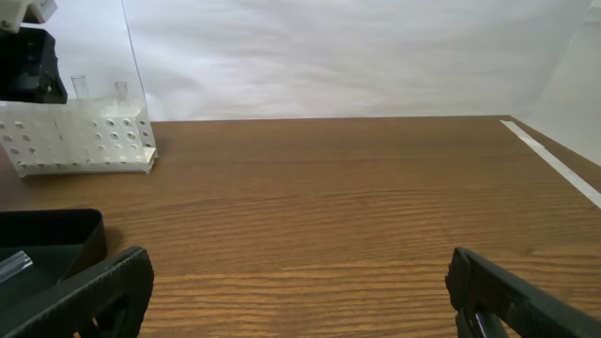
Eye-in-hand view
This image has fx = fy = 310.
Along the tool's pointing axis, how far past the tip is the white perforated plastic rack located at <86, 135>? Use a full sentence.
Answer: Measured along the approach axis, the fingertips are short of the white perforated plastic rack located at <86, 135> by 28.6 centimeters.
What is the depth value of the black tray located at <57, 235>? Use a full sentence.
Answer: The distance between the lens and the black tray located at <57, 235> is 31.7 centimeters.
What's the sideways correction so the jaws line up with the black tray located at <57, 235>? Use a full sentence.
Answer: I need to move sideways to line up with the black tray located at <57, 235>, and the move is 26.4 centimeters left.
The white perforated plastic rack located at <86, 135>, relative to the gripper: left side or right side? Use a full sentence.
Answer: Horizontally, the white perforated plastic rack located at <86, 135> is offset from the gripper to the left.
